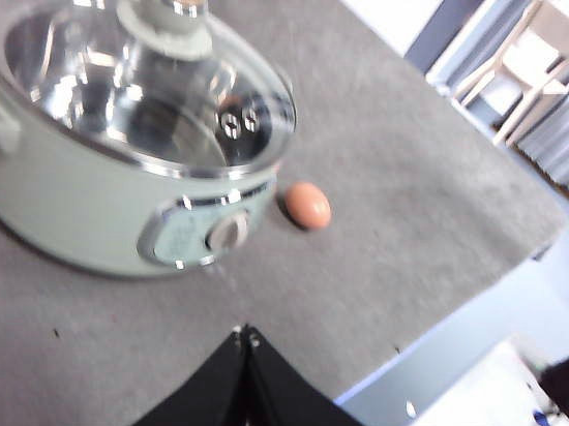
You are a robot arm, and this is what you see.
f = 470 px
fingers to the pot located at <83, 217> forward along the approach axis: 0.182 meters
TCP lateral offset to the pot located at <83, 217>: 0.106 meters left
